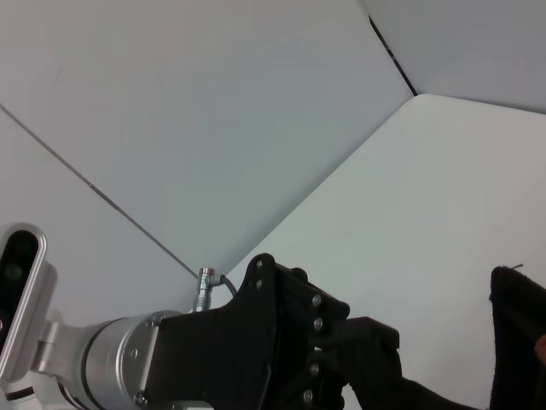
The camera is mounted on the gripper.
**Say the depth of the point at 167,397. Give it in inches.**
Its depth is about 8.8 in.

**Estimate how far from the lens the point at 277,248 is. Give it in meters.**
The depth is 0.670 m.

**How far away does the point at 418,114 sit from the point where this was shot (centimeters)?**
About 68.9 cm.

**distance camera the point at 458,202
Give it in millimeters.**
It's roughly 524 mm from the lens.

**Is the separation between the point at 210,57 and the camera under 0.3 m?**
no

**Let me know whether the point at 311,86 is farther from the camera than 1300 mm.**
no

